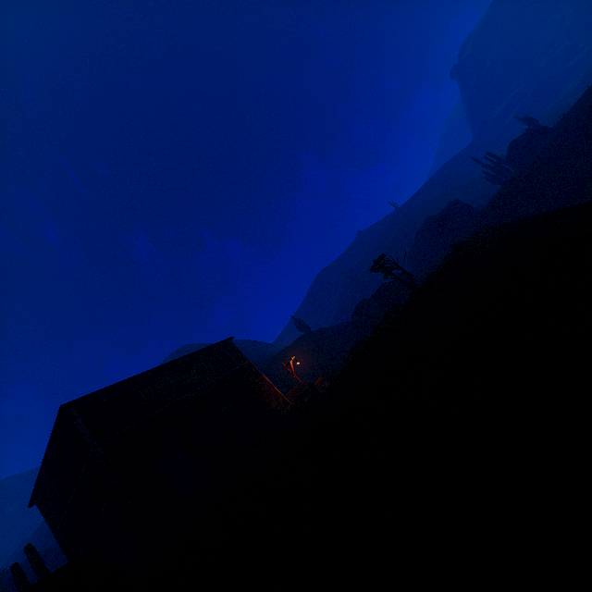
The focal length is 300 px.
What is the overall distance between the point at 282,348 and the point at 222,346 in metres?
44.7

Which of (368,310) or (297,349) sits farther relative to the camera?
(297,349)

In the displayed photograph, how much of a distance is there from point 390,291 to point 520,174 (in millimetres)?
18691

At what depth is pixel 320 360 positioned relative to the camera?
3553 cm

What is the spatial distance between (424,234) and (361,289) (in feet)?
89.9

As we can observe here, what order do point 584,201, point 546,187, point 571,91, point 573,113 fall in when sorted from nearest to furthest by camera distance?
point 584,201
point 546,187
point 573,113
point 571,91

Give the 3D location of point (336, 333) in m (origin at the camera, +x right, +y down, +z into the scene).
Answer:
(5.65, 5.26, 41.59)

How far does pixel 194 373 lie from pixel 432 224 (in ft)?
134

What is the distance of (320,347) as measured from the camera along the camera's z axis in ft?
124

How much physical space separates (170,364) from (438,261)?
28550mm

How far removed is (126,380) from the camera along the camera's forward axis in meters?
14.1

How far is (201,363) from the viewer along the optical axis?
1773 centimetres

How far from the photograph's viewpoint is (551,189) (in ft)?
88.6

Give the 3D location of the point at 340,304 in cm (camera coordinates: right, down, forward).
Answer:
(1178, 231, 7775)

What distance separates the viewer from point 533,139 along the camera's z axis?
37125 mm

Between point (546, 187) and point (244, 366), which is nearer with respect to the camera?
point (244, 366)

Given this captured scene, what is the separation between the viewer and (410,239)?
63.7 metres

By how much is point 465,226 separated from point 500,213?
9.63m

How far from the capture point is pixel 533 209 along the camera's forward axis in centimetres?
2748

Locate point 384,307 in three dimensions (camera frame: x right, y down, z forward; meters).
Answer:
(9.74, 1.27, 32.62)

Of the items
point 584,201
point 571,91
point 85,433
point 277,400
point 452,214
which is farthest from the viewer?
point 571,91

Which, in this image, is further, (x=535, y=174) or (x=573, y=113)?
(x=573, y=113)

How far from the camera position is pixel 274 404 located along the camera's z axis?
18.3 m
